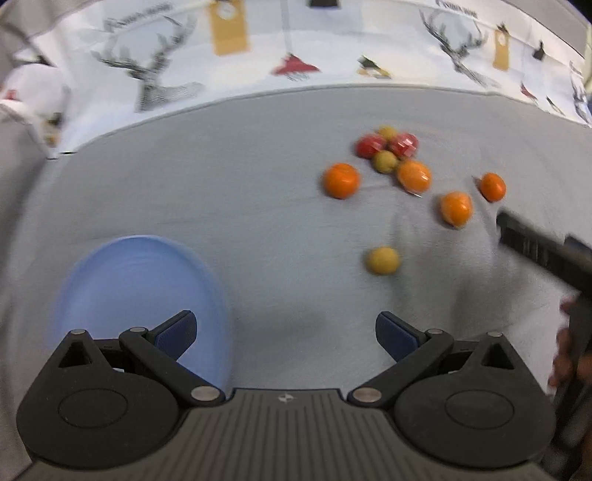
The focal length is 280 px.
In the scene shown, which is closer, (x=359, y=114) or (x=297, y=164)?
(x=297, y=164)

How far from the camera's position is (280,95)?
36.3 cm

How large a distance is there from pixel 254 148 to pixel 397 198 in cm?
17.5

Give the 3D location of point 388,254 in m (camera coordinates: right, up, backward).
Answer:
(0.089, -0.006, -0.233)

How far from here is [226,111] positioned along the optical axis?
0.35m

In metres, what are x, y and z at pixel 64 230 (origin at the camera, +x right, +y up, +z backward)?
(-0.290, 0.022, -0.270)

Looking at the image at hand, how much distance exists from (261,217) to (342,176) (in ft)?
0.30

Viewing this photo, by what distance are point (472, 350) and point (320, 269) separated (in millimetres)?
173

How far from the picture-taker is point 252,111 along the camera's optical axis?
347mm

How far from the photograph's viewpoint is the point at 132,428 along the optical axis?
0.04 meters

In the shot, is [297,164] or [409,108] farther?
[409,108]

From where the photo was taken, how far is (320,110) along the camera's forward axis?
1.129 ft

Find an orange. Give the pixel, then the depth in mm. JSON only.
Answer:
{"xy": [341, 180], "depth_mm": 266}

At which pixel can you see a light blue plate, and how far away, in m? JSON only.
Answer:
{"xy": [137, 292], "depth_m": 0.232}

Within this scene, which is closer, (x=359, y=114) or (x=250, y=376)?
(x=250, y=376)

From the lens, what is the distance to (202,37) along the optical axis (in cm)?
35.3

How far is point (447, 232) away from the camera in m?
0.26

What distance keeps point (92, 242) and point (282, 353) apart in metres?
0.24

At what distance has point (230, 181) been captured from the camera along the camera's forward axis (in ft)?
0.96
